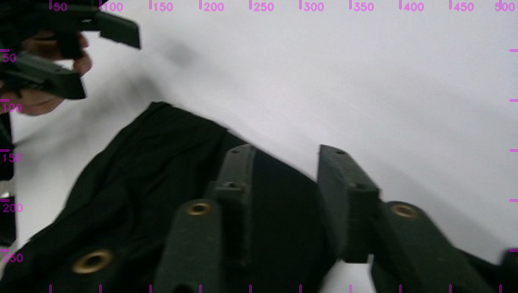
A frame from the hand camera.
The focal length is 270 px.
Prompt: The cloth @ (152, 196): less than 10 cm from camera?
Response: no

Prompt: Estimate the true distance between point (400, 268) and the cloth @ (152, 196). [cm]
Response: 20.2

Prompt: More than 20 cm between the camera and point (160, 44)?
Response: yes

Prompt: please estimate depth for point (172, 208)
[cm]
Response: 20.4

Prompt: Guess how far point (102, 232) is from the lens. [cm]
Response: 20.9

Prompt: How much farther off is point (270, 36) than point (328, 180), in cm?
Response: 17.9

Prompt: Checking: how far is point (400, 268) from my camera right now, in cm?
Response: 5.3

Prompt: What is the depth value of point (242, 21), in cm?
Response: 29.7

